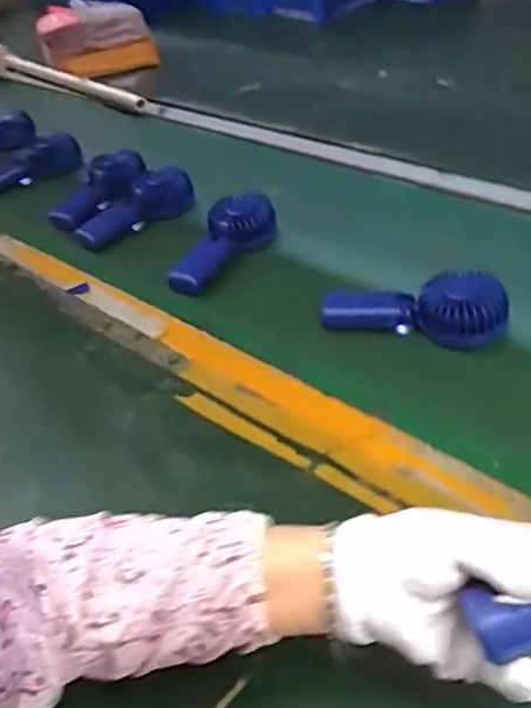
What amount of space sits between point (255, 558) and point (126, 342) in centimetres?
35.5

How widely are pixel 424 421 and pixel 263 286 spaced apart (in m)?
0.228

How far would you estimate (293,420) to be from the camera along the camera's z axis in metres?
0.602

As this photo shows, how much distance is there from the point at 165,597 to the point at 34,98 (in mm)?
1243

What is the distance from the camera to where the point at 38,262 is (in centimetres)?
83.5

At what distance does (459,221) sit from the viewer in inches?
31.17

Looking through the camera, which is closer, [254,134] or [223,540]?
[223,540]

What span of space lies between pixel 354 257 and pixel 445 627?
525 mm

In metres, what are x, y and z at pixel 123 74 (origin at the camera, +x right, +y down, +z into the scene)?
(-0.299, -0.586, 1.358)

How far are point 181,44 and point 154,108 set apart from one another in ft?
1.514

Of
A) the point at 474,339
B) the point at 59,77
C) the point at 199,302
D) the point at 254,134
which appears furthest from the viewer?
the point at 59,77

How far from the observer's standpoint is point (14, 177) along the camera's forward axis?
1.015 metres

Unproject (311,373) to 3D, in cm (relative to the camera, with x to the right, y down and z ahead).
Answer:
(5.0, 2.0, 72.8)

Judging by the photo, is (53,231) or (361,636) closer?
(361,636)

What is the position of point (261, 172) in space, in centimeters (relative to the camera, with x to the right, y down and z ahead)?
(-0.6, -29.1, 104.5)

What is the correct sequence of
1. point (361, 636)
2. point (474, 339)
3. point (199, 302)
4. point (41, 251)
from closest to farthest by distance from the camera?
point (361, 636) → point (474, 339) → point (199, 302) → point (41, 251)

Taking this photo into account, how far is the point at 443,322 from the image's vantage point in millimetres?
650

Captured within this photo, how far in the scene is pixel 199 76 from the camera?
51.84 inches

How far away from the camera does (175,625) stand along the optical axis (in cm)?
38.5

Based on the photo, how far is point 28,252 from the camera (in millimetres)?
851

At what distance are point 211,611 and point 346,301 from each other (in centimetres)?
38.2

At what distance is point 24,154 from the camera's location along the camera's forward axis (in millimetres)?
1038
